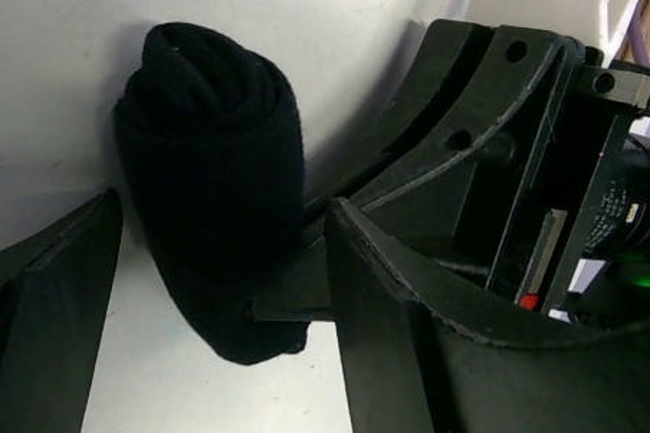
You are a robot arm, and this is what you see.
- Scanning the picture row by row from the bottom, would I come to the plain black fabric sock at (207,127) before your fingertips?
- No.
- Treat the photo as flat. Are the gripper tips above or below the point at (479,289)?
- Above.
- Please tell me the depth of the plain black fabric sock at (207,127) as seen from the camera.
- 13 centimeters.
